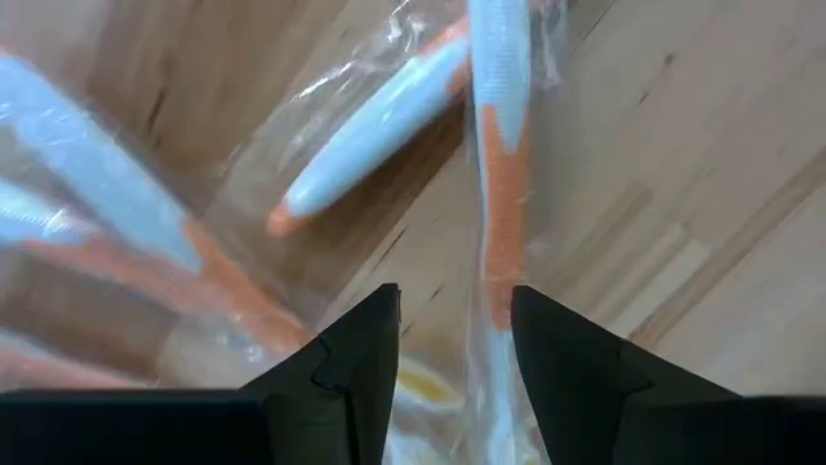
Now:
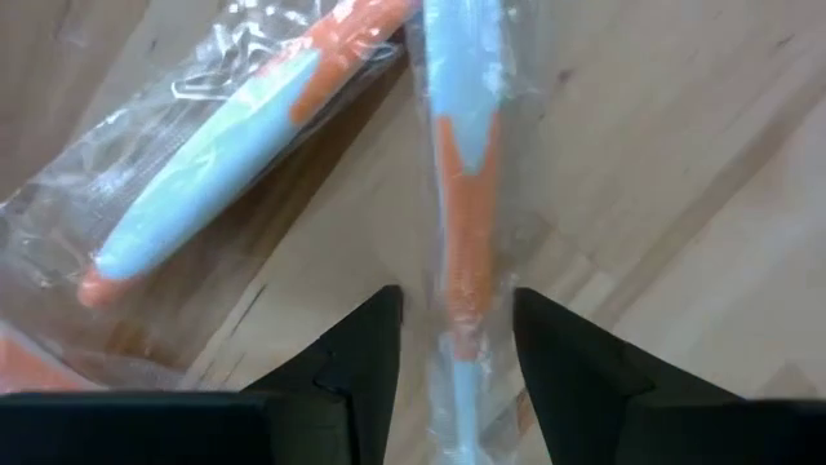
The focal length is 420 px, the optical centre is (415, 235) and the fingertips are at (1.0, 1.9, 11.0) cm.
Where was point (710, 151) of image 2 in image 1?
[803, 134]
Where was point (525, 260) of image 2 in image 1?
[625, 224]
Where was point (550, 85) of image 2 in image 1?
[655, 68]
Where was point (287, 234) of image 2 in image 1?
[425, 188]
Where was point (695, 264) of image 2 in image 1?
[789, 240]
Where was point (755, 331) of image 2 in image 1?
out of view
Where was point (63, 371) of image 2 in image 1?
[249, 287]
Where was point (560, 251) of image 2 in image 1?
[656, 218]
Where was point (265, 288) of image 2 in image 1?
[403, 232]
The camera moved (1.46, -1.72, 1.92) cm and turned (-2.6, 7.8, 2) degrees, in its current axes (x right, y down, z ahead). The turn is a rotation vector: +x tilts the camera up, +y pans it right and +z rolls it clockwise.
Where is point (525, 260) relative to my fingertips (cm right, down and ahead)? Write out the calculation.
Match in image 1: (625, 224)
Lens distortion: small
With the camera's turn undone = (625, 224) rotated by (2.6, -7.8, -2) degrees = (557, 200)
Disparity in y = 200 - 260 = -60 px
Pixels from centre = 200 - 235 = -35 px
Depth = (focal length × move down - pixels from centre × move ahead) / disparity = (420 × (-1.72) - (-35) × 1.92) / (-60) = (-722.4 - (-67.2)) / (-60) = -655.2 / (-60) = 10.9 cm
Right of the camera = (x - centre x) × depth / focal length = (525 - 415) × 10.9 / 420 = 2.9 cm
Down from the camera = (y - centre y) × depth / focal length = (260 - 235) × 10.9 / 420 = 0.6 cm
From the fingertips = (right, down, depth) - fingertips = (2.9, 0.6, 10.9) - (1.0, 1.9, 11.0) = (1.9, -1.3, -0.1) cm
Between the fingers? maybe
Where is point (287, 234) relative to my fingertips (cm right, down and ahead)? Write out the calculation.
Match in image 1: (425, 188)
Lens distortion: small
With the camera's turn undone = (425, 188) rotated by (2.6, -7.8, -2) degrees = (365, 169)
Disparity in x = 365 - 287 = 78 px
Pixels from centre = 365 - 415 = -50 px
Depth = (focal length × move right - pixels from centre × move ahead) / disparity = (420 × 1.46 - (-50) × 1.92) / 78 = (613.2 - (-96)) / 78 = 709.2 / 78 = 9.1 cm
Right of the camera = (x - centre x) × depth / focal length = (287 - 415) × 9.1 / 420 = -2.8 cm
Down from the camera = (y - centre y) × depth / focal length = (234 - 235) × 9.1 / 420 = 0.0 cm
From the fingertips = (right, down, depth) - fingertips = (-2.8, 0.0, 9.1) - (1.0, 1.9, 11.0) = (-3.8, -1.9, -1.9) cm
Between the fingers? no
